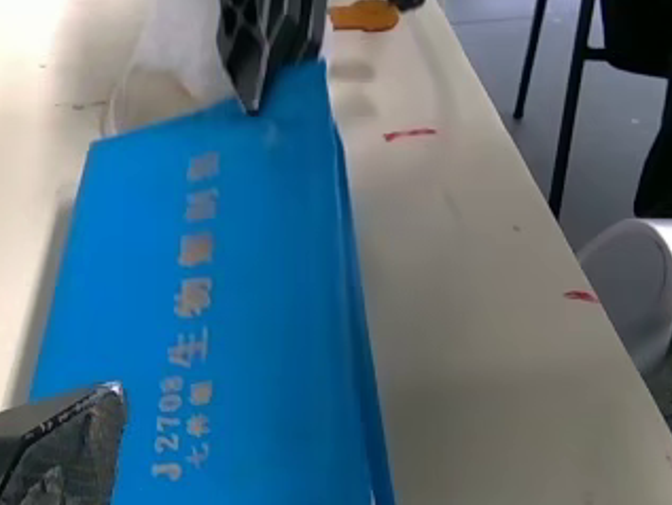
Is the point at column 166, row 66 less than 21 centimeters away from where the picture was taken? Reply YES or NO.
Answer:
NO
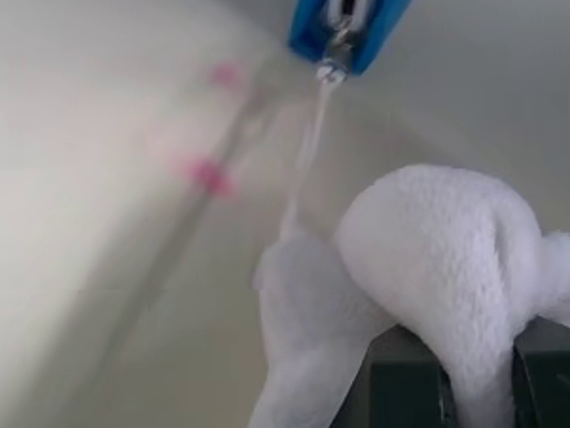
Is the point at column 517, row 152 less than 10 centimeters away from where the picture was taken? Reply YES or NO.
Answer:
NO
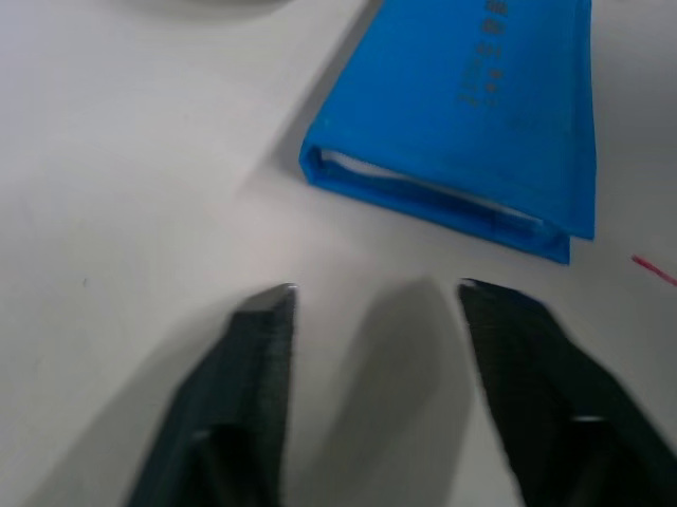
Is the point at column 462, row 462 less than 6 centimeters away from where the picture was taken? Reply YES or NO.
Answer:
NO
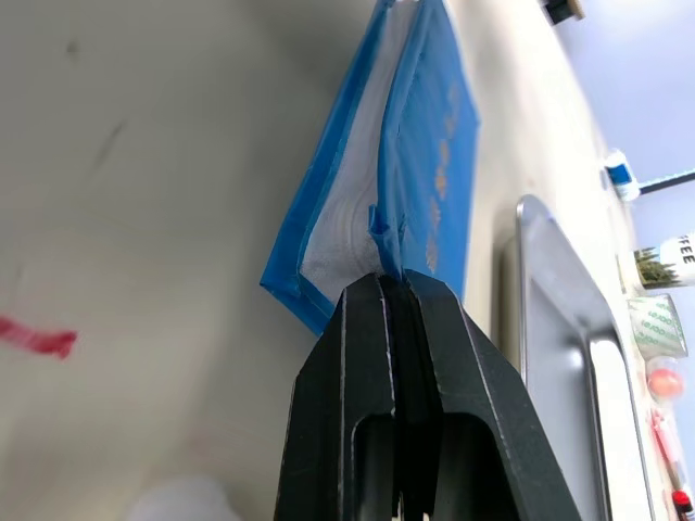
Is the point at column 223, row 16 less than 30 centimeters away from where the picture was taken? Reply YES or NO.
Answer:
YES
